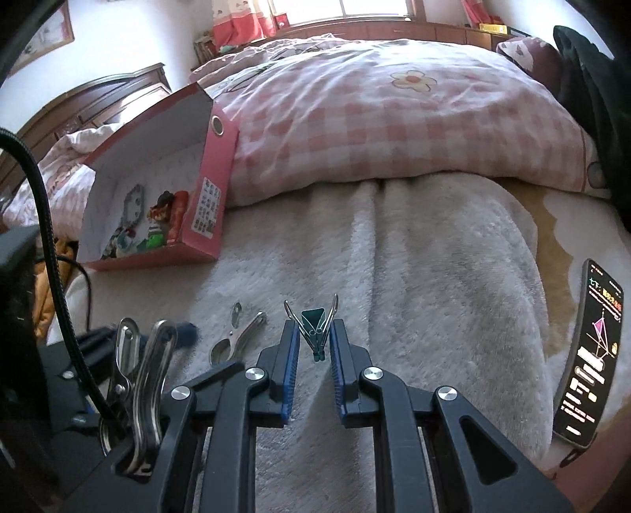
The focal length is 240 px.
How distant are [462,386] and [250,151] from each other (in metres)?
0.275

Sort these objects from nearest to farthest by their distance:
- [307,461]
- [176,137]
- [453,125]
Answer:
[307,461]
[453,125]
[176,137]

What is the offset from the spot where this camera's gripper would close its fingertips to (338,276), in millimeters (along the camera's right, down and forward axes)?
(15, -29, 34)

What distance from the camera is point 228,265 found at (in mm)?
208

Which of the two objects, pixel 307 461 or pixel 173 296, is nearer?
pixel 307 461

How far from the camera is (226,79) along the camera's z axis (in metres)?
0.359

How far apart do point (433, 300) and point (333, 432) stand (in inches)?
3.91

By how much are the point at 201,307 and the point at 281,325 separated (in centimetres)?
7.7

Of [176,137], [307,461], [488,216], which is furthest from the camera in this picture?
[176,137]

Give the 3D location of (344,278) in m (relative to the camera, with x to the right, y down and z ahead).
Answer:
(0.019, 0.009, 0.160)

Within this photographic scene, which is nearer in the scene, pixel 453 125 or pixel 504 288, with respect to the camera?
pixel 504 288

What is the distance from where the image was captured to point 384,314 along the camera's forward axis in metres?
0.144

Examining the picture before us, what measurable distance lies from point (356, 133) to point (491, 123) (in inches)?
5.60

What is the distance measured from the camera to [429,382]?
116 mm

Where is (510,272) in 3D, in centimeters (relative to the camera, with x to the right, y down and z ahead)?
(12.4, 0.4, 11.8)

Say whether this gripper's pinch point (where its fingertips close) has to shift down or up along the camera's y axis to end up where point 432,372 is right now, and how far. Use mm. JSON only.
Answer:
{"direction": "down", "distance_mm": 25}

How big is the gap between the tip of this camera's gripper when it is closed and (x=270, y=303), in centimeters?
5.5

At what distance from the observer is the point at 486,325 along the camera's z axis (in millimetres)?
117

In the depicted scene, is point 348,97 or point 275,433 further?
point 348,97

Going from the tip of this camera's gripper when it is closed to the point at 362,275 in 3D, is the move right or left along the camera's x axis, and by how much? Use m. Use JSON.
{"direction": "right", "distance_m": 0.027}

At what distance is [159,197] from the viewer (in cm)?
23.5

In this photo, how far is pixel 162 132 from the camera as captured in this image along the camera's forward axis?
0.228 metres

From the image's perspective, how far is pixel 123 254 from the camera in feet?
0.590

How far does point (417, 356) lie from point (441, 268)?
6.2cm

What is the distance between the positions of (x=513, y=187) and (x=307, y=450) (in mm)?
289

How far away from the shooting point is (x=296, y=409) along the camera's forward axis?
0.121 meters

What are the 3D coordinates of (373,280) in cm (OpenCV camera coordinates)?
(3.8, 1.0, 15.6)
